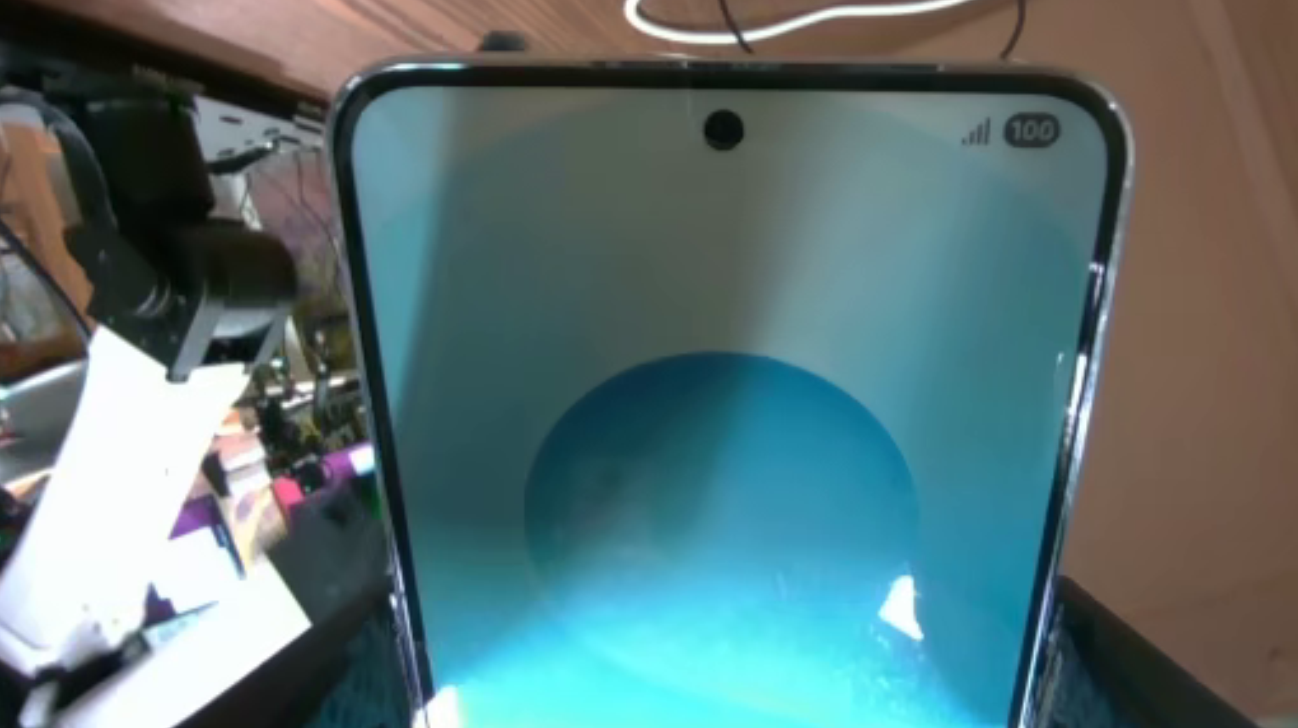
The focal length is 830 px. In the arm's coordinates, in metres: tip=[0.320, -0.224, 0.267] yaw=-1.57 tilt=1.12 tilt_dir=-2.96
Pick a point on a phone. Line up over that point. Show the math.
Phone: at (731, 278)
Going straight down, the gripper lands at: (721, 619)
Offset right in the image ~ 0.014 m
Offset up in the image ~ 0.019 m
Image right, in the arm's axes = (cos(yaw), sin(yaw)) = (cos(-1.57), sin(-1.57)) = (0.001, -1.000)
Image up, in the arm's axes = (-sin(yaw), cos(yaw)) = (1.000, 0.001)
Move = offset right * image right + offset up * image up = 0.014 * (0.001, -1.000) + 0.019 * (1.000, 0.001) = (0.019, -0.014) m
Goal = tip + move = (0.320, -0.224) + (0.019, -0.014) = (0.339, -0.238) m
Distance to move = sqrt(0.019**2 + (-0.014)**2) = 0.024 m
Already lined up (within 0.02 m)? 0.024 >= 0.02, so no
